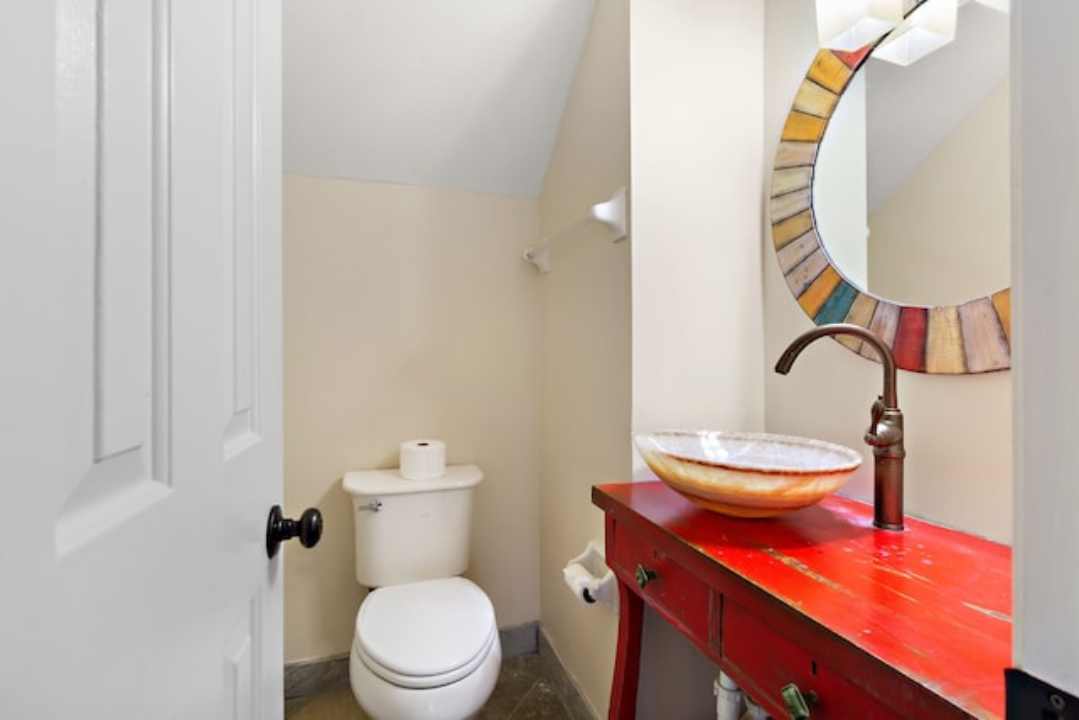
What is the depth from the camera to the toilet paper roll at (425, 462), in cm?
161.6
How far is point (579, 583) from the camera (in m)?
1.260
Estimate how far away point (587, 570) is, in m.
1.272
